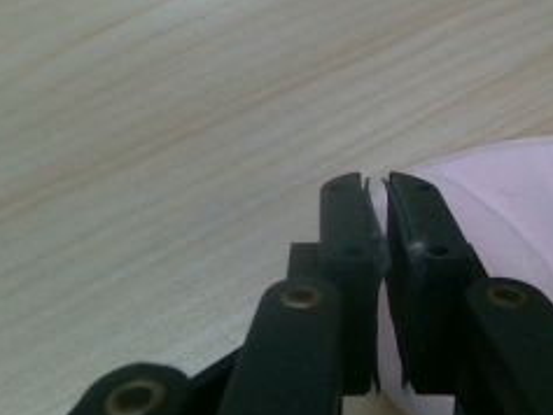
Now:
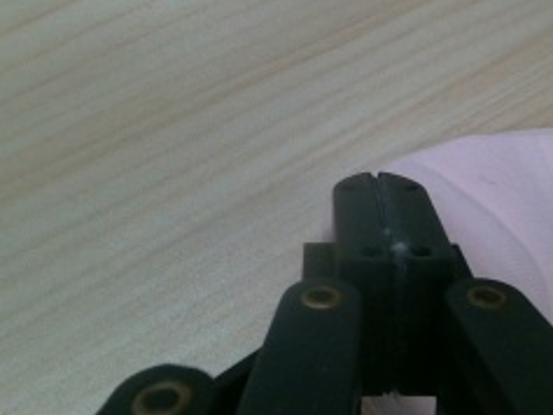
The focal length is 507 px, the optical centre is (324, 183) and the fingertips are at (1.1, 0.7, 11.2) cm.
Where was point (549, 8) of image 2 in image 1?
out of view
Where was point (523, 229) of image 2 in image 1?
[533, 231]
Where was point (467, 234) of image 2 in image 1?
[479, 234]
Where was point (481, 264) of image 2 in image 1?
[493, 264]
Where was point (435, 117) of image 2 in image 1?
[459, 120]
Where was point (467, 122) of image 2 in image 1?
[488, 124]
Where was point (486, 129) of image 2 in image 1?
[505, 131]
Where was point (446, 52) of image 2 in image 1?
[471, 61]
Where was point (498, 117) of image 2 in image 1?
[516, 121]
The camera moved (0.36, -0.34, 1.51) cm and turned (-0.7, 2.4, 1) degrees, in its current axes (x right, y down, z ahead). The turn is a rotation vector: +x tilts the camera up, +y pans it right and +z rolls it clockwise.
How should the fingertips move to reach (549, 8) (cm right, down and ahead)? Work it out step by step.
Match in image 1: out of view, so can't triangulate
Depth ≈ 15.6 cm
Right of the camera = (x - centre x) × depth / focal length = (549 - 324) × 15.6 / 507 = 6.9 cm
Down from the camera = (y - centre y) × depth / focal length = (8 - 183) × 15.6 / 507 = -5.4 cm
From the fingertips = (right, down, depth) - fingertips = (6.9, -5.4, 15.6) - (1.1, 0.7, 11.2) = (5.8, -6.1, 4.4) cm
Between the fingers? no
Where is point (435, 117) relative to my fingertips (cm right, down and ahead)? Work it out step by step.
Match in image 1: (459, 120)
Lens distortion: small
With the camera's turn undone = (459, 120) rotated by (0.7, -2.4, -1) degrees = (436, 112)
Parallax in y = 112 - 117 = -5 px, too small to triangulate
Depth ≈ 13.6 cm
Right of the camera = (x - centre x) × depth / focal length = (435 - 324) × 13.6 / 507 = 3.0 cm
Down from the camera = (y - centre y) × depth / focal length = (117 - 183) × 13.6 / 507 = -1.8 cm
From the fingertips = (right, down, depth) - fingertips = (3.0, -1.8, 13.6) - (1.1, 0.7, 11.2) = (1.9, -2.5, 2.4) cm
Between the fingers? no
